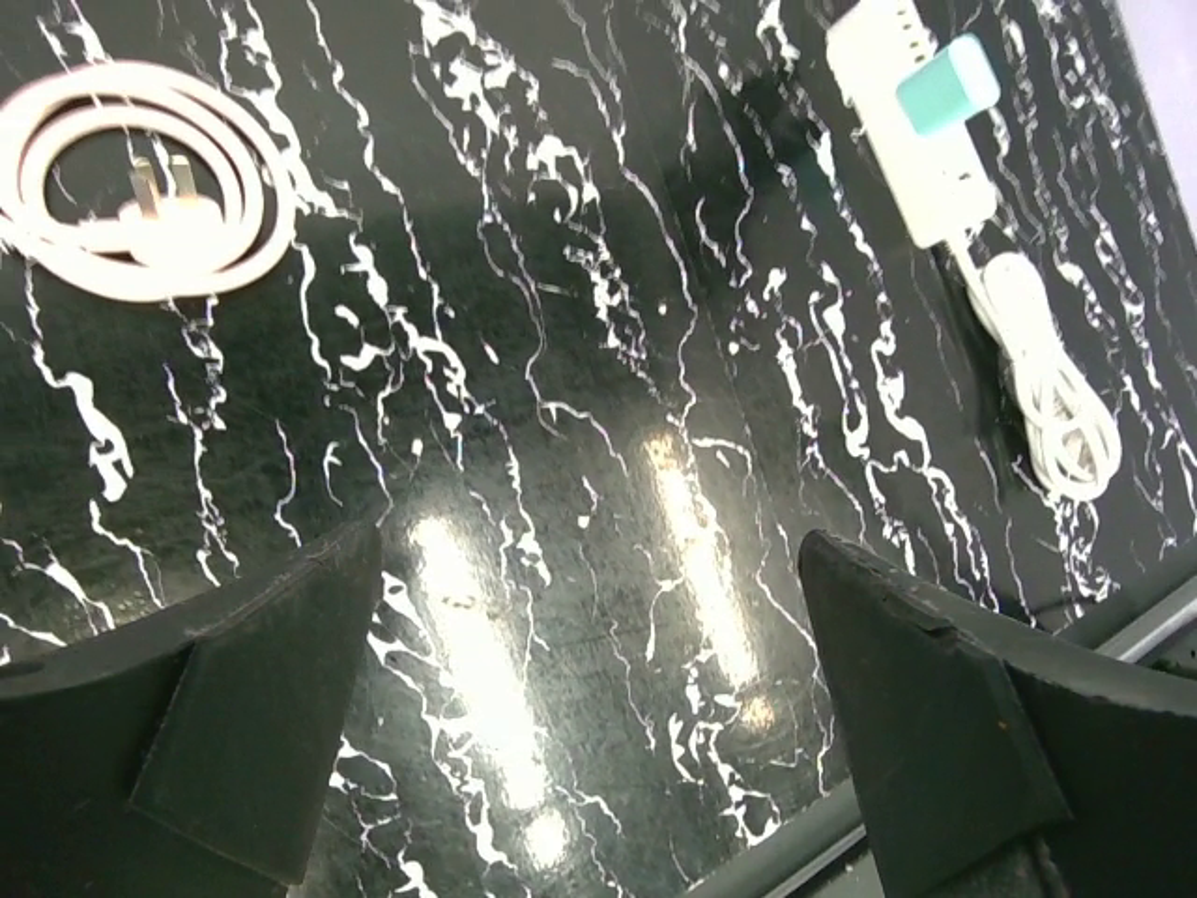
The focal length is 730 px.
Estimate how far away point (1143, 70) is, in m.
0.628
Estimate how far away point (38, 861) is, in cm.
6.3
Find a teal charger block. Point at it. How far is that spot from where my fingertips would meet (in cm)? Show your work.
Where the fingertips would meet: at (591, 550), depth ~ 14.9 cm
Teal charger block: at (954, 88), depth ~ 42.9 cm
Forward = object depth - fingertip depth = 42.9 - 14.9 = 28.0 cm
Right of the fingertips ~ 21.2 cm
Down from the fingertips ~ -23.8 cm
Distance = sqrt(forward**2 + right**2 + down**2) = sqrt(28.0**2 + 21.2**2 + (-23.8)**2) = 42.4 cm
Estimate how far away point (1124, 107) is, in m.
0.610
